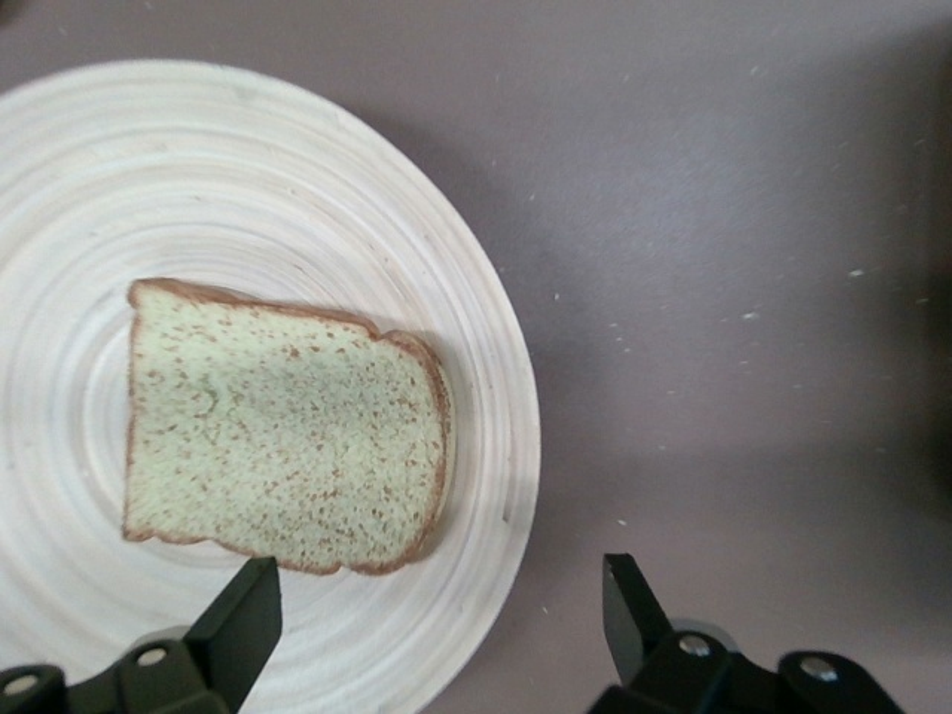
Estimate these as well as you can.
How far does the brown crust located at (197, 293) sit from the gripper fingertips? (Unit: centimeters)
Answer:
16.0 centimeters
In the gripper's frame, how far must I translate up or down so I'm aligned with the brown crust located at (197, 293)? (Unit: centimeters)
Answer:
Up by 7.8 centimeters
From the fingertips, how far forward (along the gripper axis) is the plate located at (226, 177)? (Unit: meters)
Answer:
0.086 meters
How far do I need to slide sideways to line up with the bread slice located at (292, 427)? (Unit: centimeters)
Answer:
Left by 6.7 centimeters
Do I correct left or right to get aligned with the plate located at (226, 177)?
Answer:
Left
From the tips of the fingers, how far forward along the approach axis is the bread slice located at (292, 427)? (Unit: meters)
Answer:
0.082 meters
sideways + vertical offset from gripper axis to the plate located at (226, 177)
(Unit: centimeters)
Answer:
Left by 9.2 centimeters / up by 12.5 centimeters
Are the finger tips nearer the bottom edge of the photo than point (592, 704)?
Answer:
No
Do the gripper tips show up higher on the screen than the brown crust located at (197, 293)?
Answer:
No
